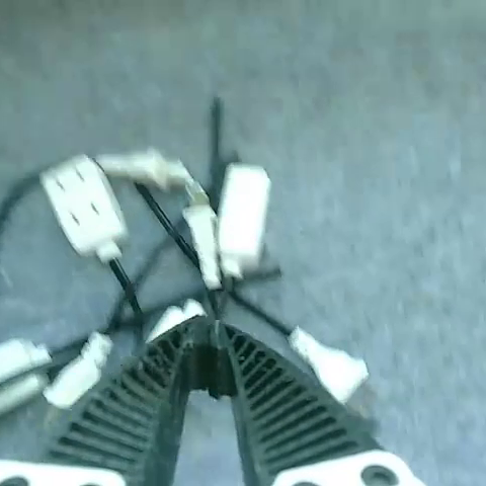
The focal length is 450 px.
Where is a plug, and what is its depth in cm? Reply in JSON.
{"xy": [340, 372], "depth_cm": 24.3}
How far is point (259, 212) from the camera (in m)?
0.245
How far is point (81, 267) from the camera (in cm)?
26.2
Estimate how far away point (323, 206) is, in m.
0.270
